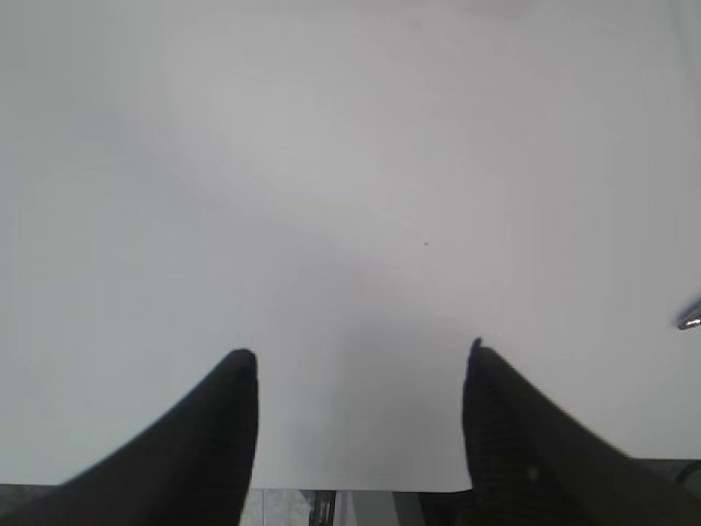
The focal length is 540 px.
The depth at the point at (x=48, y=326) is 327 mm.
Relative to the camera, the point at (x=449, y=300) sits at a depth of 335 mm.
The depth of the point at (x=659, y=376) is 345 mm.
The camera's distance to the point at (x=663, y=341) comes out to 343 mm.
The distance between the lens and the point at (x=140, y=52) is 317 mm.
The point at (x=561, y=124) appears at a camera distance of 329 mm.
